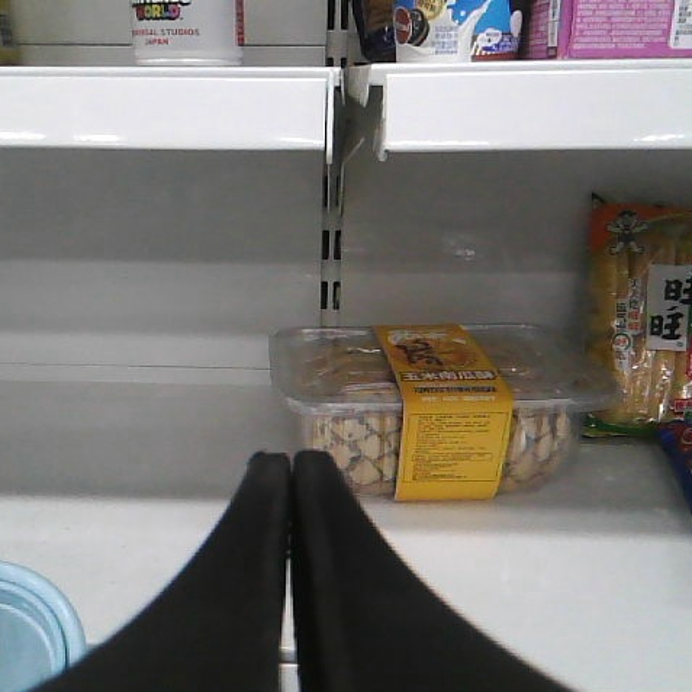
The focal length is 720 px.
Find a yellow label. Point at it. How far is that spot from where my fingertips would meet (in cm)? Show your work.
Where the fingertips would meet: pixel (288, 504), depth: about 12.0 cm
Yellow label: pixel (456, 395), depth: about 47.3 cm
Forward = object depth - fingertip depth = 47.3 - 12.0 = 35.3 cm
Right of the fingertips: about 11.1 cm
Down from the fingertips: about 1.6 cm
Total distance = sqrt(forward^2 + right^2 + down^2) = sqrt(35.3^2 + 11.1^2 + 1.6^2) = 37.0 cm
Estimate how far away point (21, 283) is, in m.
0.692
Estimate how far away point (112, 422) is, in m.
0.640
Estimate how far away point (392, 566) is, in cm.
8.2
